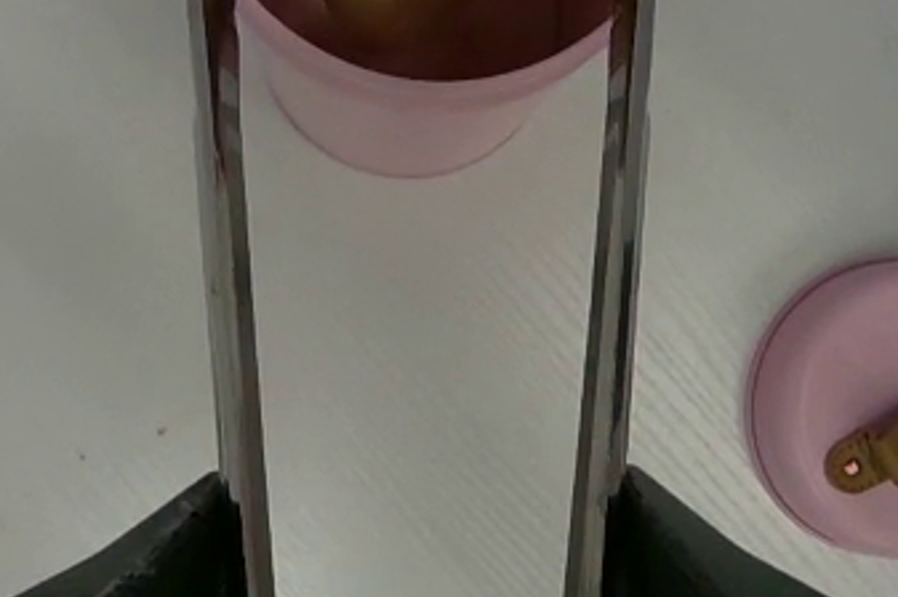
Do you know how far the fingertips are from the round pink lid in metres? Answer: The gap is 0.256 m.
